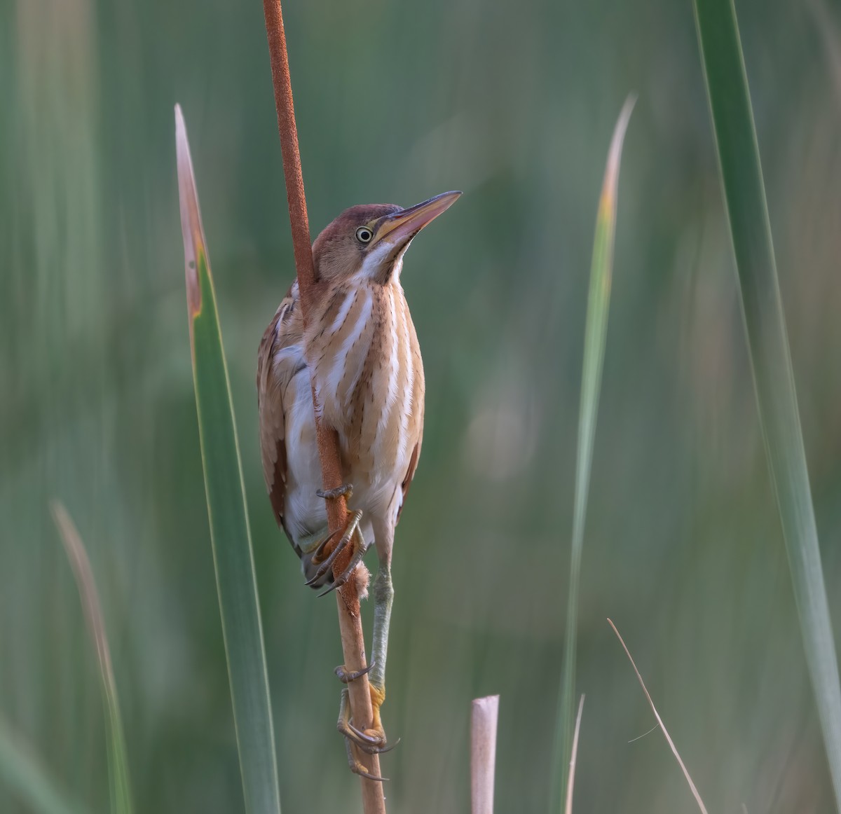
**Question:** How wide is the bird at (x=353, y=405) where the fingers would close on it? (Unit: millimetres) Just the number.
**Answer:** 76

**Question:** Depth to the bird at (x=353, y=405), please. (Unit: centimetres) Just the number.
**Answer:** 65.6

